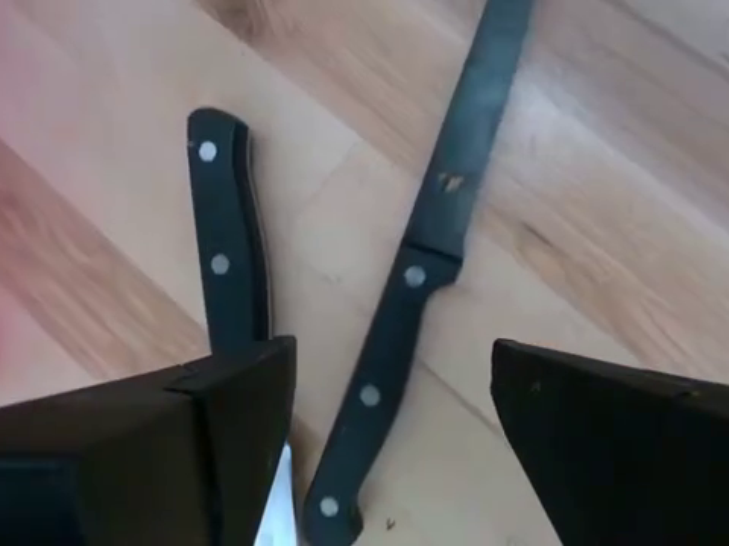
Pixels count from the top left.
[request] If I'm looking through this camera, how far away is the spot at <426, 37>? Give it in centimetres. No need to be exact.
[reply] 16
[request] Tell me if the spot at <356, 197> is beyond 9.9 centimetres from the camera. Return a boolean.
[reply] True
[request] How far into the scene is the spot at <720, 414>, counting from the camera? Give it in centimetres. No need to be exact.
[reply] 5
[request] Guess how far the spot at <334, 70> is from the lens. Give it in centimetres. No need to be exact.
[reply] 16
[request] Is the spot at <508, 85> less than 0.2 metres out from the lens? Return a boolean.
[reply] True
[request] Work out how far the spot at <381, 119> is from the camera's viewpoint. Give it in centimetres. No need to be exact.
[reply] 16
